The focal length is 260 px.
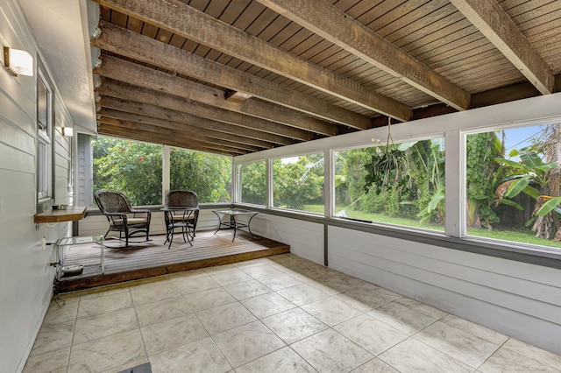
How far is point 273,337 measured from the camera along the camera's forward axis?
7.97 feet

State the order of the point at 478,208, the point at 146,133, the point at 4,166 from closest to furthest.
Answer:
1. the point at 4,166
2. the point at 478,208
3. the point at 146,133

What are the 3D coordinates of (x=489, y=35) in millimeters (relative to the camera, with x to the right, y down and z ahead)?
(1281, -927, 1570)

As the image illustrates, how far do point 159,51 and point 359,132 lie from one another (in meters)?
2.94

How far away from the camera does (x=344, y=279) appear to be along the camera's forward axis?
3900 millimetres

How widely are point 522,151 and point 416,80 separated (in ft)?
4.42

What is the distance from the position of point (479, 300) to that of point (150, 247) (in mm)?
5295

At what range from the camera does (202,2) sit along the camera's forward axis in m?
1.70

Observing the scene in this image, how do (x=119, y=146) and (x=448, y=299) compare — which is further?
(x=119, y=146)

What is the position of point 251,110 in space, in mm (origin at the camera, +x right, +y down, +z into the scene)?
(-399, -1031, 3482)

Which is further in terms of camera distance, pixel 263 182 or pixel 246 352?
pixel 263 182

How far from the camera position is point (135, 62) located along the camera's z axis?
265cm

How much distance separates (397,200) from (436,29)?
2.28m

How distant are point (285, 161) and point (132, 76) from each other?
3.56 m

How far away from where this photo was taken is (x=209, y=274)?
13.3 ft

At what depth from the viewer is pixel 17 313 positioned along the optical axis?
5.74 ft

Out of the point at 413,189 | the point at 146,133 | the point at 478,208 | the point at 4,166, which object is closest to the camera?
the point at 4,166

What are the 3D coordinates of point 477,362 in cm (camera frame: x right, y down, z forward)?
(161, 145, 210)

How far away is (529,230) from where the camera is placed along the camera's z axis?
97.0 inches

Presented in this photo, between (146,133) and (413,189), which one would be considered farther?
(146,133)

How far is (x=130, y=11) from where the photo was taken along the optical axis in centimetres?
155

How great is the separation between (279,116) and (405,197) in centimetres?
210

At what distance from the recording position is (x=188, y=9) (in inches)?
68.2
